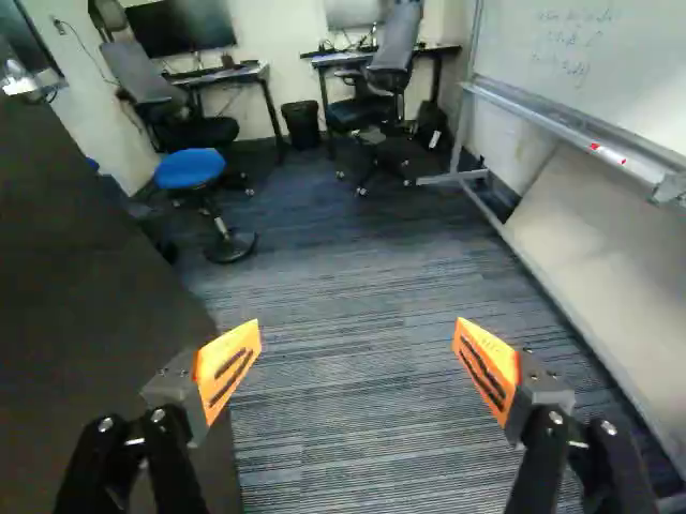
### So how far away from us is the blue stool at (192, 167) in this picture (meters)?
around 1.18 m

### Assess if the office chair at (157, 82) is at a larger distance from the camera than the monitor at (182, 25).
no

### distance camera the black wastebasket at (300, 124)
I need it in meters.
around 2.58 m

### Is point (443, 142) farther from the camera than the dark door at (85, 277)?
yes

